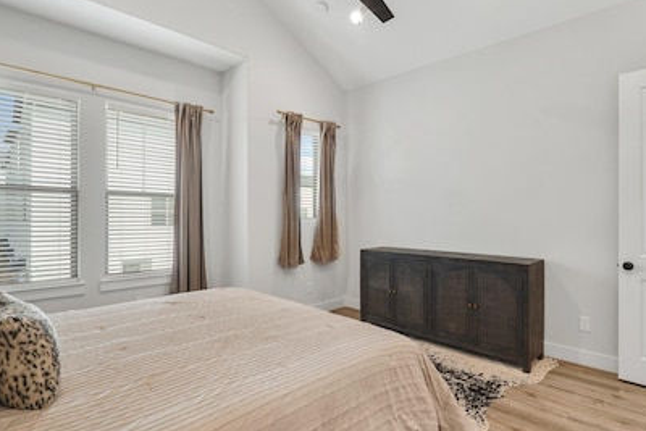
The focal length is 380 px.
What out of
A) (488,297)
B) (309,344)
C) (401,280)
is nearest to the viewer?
(309,344)

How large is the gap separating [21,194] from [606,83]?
459cm

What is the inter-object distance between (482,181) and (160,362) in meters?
3.11

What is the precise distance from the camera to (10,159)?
291cm

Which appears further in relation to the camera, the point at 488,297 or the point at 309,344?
the point at 488,297

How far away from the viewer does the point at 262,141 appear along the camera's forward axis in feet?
12.9

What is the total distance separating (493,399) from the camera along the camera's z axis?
2.43m

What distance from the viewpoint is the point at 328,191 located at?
14.9 ft

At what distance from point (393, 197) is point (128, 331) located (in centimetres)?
311

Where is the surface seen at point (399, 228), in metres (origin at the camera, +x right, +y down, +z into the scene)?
(0.89, 0.14, 4.27)

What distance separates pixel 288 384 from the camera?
1291 millimetres

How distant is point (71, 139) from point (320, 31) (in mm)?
2588

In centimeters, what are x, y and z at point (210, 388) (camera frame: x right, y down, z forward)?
(-37, 57, 127)

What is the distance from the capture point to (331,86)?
4676 millimetres

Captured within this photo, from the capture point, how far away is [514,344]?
9.44ft

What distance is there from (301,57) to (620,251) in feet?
11.7

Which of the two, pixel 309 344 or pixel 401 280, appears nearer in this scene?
pixel 309 344

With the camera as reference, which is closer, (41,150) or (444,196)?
(41,150)

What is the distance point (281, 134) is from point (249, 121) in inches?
17.0

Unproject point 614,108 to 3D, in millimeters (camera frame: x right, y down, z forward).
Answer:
(2221, -814, 2784)

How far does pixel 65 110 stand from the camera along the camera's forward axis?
3.15 metres

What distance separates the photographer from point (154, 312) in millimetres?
2189

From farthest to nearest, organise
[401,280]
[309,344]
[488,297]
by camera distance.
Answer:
[401,280] > [488,297] > [309,344]
